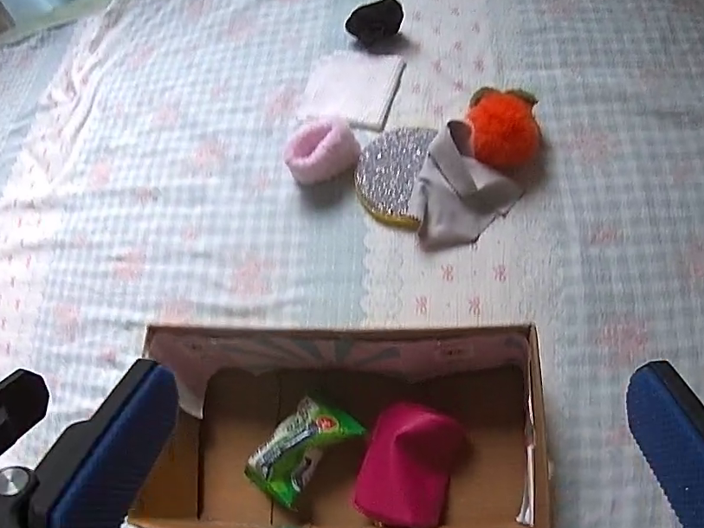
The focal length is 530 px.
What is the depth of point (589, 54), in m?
0.560
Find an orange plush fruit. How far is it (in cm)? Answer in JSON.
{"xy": [507, 137], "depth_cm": 47.8}
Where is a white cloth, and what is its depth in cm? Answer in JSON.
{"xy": [352, 86], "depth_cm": 60.1}
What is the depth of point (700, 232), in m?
0.446
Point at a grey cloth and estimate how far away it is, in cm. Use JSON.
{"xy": [458, 196], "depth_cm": 49.9}
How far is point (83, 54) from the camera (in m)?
0.759
